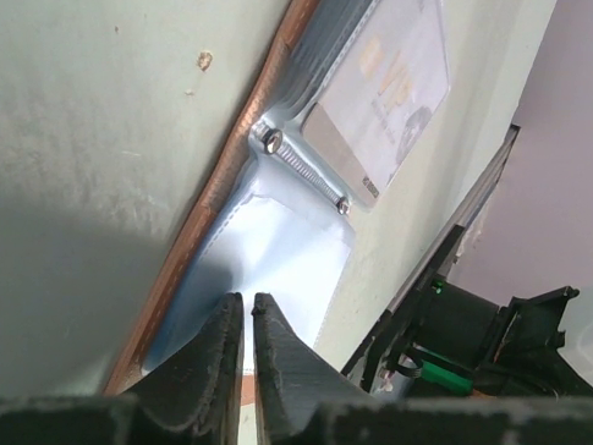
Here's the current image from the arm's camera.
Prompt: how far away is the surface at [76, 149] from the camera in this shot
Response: 8.5 centimetres

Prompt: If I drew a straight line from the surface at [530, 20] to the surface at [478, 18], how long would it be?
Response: 17.8 centimetres

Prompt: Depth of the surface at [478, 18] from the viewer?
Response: 28.7 centimetres

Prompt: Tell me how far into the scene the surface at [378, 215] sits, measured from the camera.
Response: 27.2 centimetres

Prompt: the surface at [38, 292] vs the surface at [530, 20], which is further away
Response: the surface at [530, 20]

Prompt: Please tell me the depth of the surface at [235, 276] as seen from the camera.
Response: 14.4 centimetres

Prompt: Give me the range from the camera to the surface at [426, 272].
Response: 47.5 centimetres

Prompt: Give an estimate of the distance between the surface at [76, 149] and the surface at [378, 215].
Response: 20.3 centimetres

